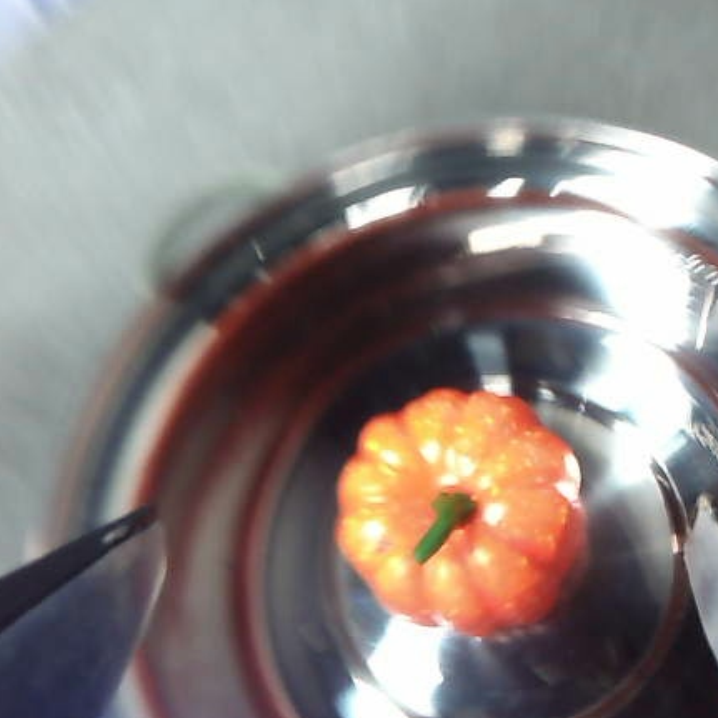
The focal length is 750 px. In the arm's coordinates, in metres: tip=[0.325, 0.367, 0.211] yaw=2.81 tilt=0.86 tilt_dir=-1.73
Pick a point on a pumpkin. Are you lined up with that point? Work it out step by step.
Pumpkin: pixel (460, 508)
Where the gripper would land if lowered straight down: (486, 617)
Offset right in the picture ≈ -0.005 m
Offset up in the picture ≈ 0.028 m
Picture right, in the arm's axes = (cos(yaw), sin(yaw)) = (cos(2.81), sin(2.81)) = (-0.946, 0.326)
Picture up, in the arm's axes = (-sin(yaw), cos(yaw)) = (-0.326, -0.946)
Move = offset right * picture right + offset up * picture up = -0.005 * (-0.946, 0.326) + 0.028 * (-0.326, -0.946) = (-0.004, -0.028) m
Target = tip + move = (0.325, 0.367) + (-0.004, -0.028) = (0.321, 0.339) m
Length of the move = sqrt((-0.004)^2 + (-0.028)^2) = 0.028 m
Lined up (within 0.02 m)? 0.028 >= 0.02, so no
